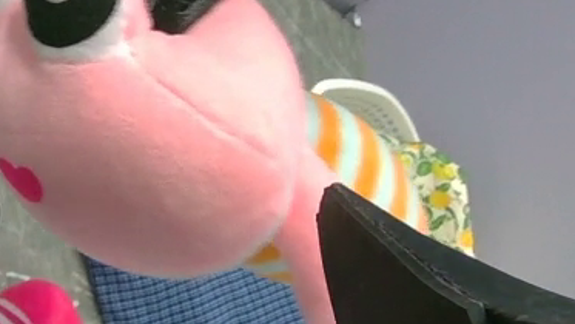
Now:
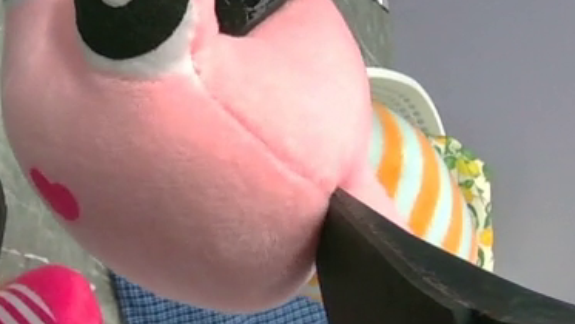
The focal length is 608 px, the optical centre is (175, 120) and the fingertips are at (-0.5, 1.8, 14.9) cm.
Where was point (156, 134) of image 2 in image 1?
[99, 106]
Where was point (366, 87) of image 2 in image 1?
[294, 71]
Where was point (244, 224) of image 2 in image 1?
[182, 178]
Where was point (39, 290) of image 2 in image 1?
[20, 303]
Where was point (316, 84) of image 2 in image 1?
[241, 64]
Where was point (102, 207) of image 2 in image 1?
[60, 179]
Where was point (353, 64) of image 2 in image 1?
[277, 51]
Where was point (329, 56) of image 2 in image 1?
[253, 45]
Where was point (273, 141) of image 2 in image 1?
[201, 105]
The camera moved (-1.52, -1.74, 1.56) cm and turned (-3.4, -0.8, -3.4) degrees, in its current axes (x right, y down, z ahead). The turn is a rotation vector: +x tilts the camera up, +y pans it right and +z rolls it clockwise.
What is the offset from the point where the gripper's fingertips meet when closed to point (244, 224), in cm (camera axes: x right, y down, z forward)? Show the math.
In image 1: (182, 178)
Lens distortion: small
Corrected for the turn = (182, 178) rotated by (3.4, 0.8, 3.4) degrees = (188, 142)
Parallax in y = 142 - 224 = -82 px
Pixels from centre = 142 - 120 = 22 px
Depth = (focal length * move down - pixels from centre * move ahead) / parallax = (608 * (-1.74) - 22 * 1.56) / (-82) = (-1057.92 - 34.32) / (-82) = -1092.24 / (-82) = 13.3 cm
Right of the camera = (x - centre x) * depth / focal length = (244 - 175) * 13.3 / 608 = 1.5 cm
Down from the camera = (y - centre y) * depth / focal length = (224 - 120) * 13.3 / 608 = 2.3 cm
From the fingertips = (right, down, depth) - fingertips = (1.5, 2.3, 13.3) - (-0.5, 1.8, 14.9) = (2.0, 0.5, -1.6) cm
Is that point where the fingertips would close? maybe
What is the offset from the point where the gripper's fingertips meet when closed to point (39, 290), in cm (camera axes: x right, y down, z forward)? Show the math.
In image 1: (20, 303)
Lens distortion: small
Corrected for the turn = (20, 303) rotated by (3.4, 0.8, 3.4) degrees = (22, 255)
Parallax in y = 255 - 290 = -35 px
Pixels from centre = 255 - 120 = 135 px
Depth = (focal length * move down - pixels from centre * move ahead) / parallax = (608 * (-1.74) - 135 * 1.56) / (-35) = (-1057.92 - 210.6) / (-35) = -1268.52 / (-35) = 36.2 cm
Right of the camera = (x - centre x) * depth / focal length = (39 - 175) * 36.2 / 608 = -8.1 cm
Down from the camera = (y - centre y) * depth / focal length = (290 - 120) * 36.2 / 608 = 10.1 cm
From the fingertips = (right, down, depth) - fingertips = (-8.1, 10.1, 36.2) - (-0.5, 1.8, 14.9) = (-7.6, 8.3, 21.3) cm
Is that point where the fingertips would close? no
